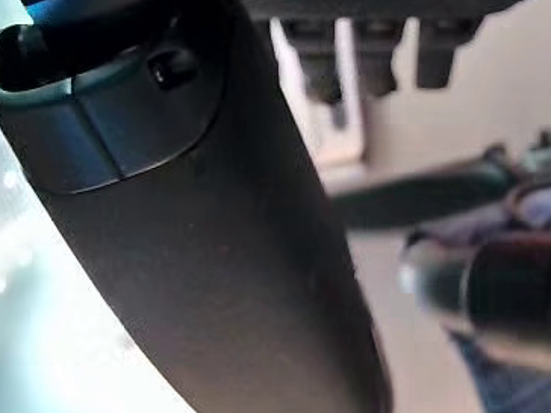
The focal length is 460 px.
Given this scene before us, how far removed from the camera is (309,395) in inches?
3.08

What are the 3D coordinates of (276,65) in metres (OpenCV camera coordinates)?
(0.000, -0.021, 0.066)

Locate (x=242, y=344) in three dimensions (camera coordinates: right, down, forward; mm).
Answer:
(-5, 20, 71)

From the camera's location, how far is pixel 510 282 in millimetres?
122

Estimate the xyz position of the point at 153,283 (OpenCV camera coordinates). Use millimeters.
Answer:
(-16, 10, 65)

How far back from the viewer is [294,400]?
79mm

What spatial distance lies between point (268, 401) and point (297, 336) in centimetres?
1.5

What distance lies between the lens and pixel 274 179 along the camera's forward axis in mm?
62

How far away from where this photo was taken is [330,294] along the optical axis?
71mm

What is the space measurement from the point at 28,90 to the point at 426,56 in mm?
159

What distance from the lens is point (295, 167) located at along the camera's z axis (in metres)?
0.07

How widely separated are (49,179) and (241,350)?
36 millimetres

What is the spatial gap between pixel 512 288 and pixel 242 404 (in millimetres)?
81

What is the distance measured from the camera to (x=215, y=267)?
64mm

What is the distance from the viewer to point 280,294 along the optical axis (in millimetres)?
67

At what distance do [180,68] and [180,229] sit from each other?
0.067 feet

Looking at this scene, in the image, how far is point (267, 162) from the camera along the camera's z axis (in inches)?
2.38
